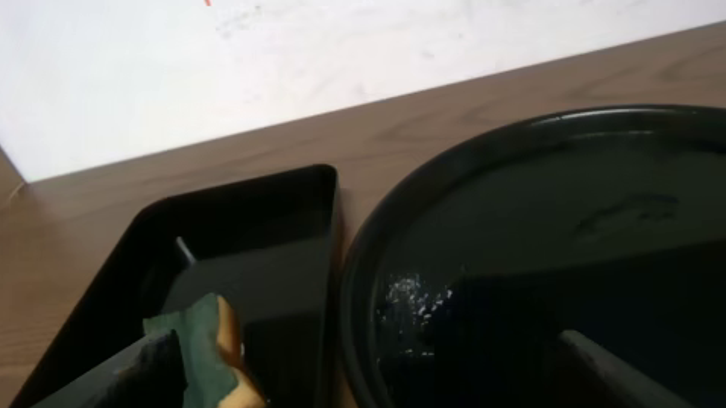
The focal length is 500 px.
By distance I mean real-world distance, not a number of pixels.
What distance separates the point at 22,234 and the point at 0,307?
136 mm

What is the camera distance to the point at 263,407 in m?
0.29

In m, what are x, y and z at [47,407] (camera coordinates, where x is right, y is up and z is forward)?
(-0.041, -0.026, 0.065)

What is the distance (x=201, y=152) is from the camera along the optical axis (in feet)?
2.03

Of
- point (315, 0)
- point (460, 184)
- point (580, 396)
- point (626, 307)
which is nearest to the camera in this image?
point (580, 396)

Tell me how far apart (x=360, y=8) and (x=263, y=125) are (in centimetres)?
19.1

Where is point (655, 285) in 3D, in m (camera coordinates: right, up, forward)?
(0.170, -0.048, 0.287)

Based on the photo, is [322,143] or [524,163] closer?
[524,163]

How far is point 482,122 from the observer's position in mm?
502

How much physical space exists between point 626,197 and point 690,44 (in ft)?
0.98

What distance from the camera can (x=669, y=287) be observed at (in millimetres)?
284

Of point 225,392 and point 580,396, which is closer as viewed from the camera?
point 580,396

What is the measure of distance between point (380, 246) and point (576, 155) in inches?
7.26

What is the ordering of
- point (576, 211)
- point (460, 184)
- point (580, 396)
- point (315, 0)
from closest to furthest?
1. point (580, 396)
2. point (576, 211)
3. point (460, 184)
4. point (315, 0)

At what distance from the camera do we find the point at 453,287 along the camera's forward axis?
32.6 cm

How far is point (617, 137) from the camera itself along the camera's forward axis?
1.354 feet

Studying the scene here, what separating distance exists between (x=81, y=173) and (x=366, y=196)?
44.1cm

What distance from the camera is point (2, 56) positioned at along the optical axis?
1.864ft

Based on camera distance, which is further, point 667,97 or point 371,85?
point 371,85

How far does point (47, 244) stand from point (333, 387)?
40.4 centimetres

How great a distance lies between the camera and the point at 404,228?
38.3cm

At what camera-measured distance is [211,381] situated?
289 millimetres

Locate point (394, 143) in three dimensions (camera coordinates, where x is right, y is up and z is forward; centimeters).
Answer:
(3.2, 6.3, 51.2)
